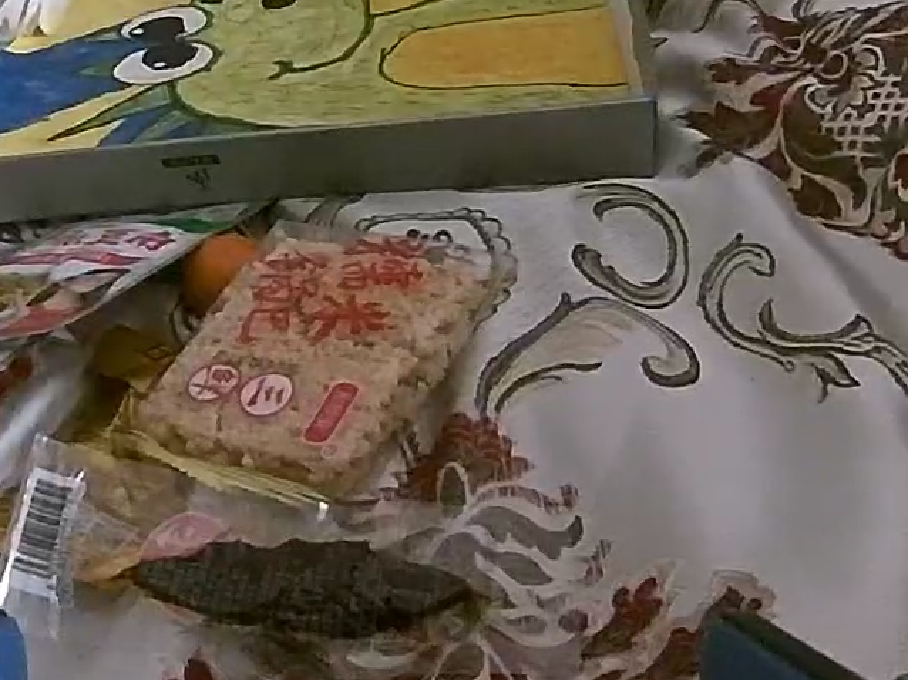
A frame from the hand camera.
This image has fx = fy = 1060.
Trading the positions of the green-and-white pouch and the dark snack, which of them, the dark snack or the green-and-white pouch, moves to the right?
the green-and-white pouch

If the image were rotated 180 degrees in its own plane, which side of the rice cracker pack would the green-and-white pouch be on, left or right?
right

If someone looks at this photo as it is, which side, left or right, should they search for the dark snack?
left

Which way, left or right, should the robot turn its wrist to bring the shallow grey tray at [266, 178] to the middle of the picture?
left

